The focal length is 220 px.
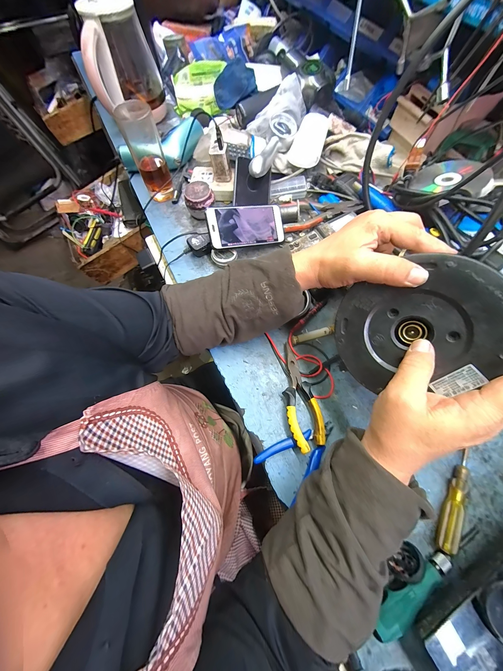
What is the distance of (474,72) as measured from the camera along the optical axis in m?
0.331

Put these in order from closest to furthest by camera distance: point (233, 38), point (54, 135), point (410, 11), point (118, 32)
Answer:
point (410, 11) < point (118, 32) < point (233, 38) < point (54, 135)

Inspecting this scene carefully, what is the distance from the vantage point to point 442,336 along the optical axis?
213 mm

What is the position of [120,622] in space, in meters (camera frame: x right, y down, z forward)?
(-0.088, 0.193, 0.151)

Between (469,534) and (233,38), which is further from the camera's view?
(233,38)

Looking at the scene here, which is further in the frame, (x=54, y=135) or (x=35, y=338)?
(x=54, y=135)

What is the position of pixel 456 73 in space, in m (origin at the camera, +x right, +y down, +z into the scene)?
(0.328, -0.419, 0.359)

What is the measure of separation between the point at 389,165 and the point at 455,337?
0.493 meters

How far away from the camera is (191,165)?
0.554 meters

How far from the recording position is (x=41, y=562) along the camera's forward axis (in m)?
0.141

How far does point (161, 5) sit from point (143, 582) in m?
1.272

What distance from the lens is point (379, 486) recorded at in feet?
0.677

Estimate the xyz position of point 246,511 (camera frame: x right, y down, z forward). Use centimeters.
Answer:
(-1.0, 36.4, 46.4)

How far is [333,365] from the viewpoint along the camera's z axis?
38.1cm

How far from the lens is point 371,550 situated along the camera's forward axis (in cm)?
20.8

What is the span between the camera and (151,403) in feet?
0.895

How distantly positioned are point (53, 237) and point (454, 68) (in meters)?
2.062

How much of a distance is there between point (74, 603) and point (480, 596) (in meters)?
0.363

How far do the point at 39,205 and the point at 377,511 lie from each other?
86.24 inches

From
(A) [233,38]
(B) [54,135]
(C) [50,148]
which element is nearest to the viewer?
(A) [233,38]

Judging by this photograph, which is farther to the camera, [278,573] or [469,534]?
[469,534]

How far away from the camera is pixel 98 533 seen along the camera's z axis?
173 mm

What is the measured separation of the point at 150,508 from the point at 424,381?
280 millimetres
